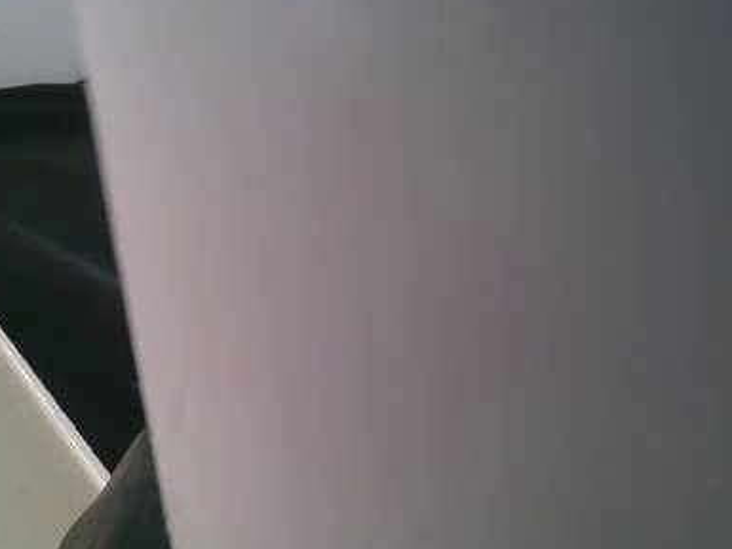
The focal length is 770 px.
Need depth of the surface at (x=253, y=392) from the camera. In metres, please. ~0.053 m
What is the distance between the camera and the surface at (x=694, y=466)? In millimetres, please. ~51 mm
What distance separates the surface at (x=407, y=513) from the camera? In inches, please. ~2.1 in
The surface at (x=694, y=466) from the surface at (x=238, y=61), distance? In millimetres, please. ~39 mm
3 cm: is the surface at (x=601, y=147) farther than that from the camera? yep
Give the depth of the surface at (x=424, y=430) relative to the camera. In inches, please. ~2.0 in
